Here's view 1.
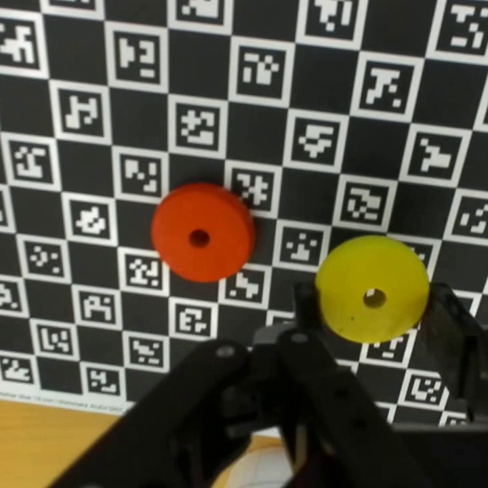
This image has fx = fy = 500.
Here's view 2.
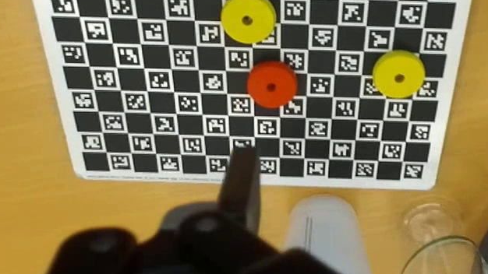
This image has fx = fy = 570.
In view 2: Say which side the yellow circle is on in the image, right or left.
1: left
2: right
2
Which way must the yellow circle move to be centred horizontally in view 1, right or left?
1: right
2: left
2
